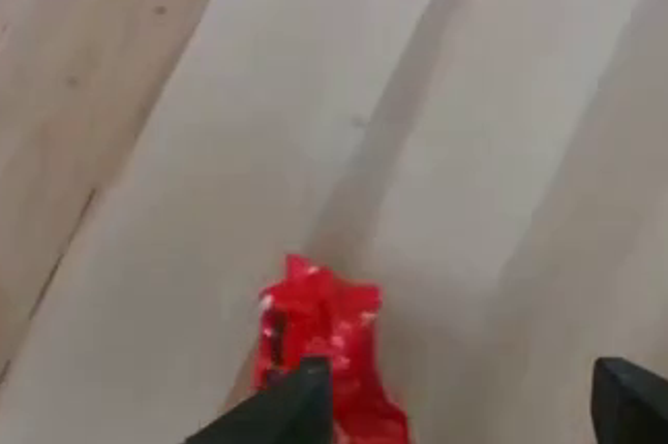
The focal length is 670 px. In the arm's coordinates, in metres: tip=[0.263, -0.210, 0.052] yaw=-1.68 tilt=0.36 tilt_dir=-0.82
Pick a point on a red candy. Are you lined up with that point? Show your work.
Red candy: at (319, 310)
Going straight down, the gripper lands at: (393, 330)
Offset right in the image: about -0.020 m
Offset up in the image: about 0.008 m
Image right, in the arm's axes = (cos(yaw), sin(yaw)) = (cos(-1.68), sin(-1.68)) = (-0.109, -0.994)
Image up, in the arm's axes = (-sin(yaw), cos(yaw)) = (0.994, -0.109)
Move = offset right * image right + offset up * image up = -0.020 * (-0.109, -0.994) + 0.008 * (0.994, -0.109) = (0.010, 0.019) m
Goal = tip + move = (0.263, -0.210) + (0.010, 0.019) = (0.273, -0.191) m
Distance to move = sqrt(0.010^2 + 0.019^2) = 0.021 m
Lined up (within 0.02 m)? 0.021 >= 0.02, so no
